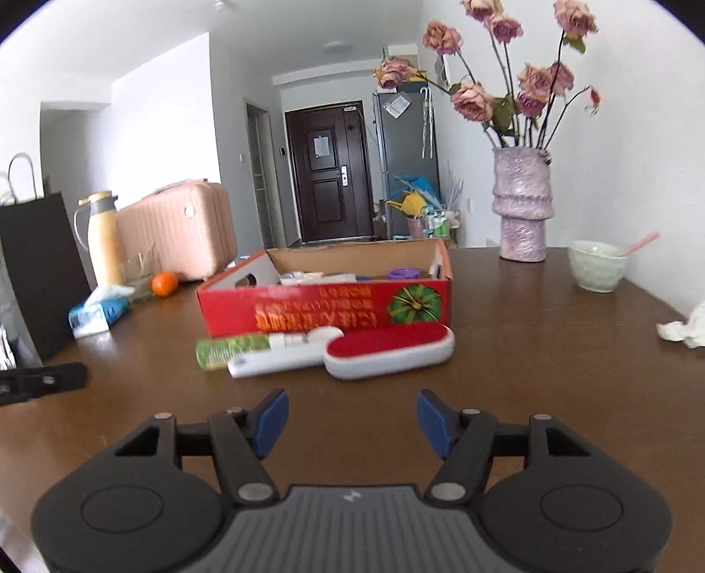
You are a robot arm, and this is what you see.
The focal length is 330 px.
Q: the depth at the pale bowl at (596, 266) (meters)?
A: ~0.403 m.
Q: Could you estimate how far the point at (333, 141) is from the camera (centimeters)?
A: ~430.5 cm.
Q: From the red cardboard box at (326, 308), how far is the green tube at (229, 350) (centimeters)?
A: ~11.9 cm.
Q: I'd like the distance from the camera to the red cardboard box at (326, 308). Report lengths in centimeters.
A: ~37.4 cm.
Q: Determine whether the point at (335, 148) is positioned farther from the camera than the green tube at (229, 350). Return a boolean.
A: True
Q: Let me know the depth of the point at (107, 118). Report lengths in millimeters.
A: ~2303 mm.
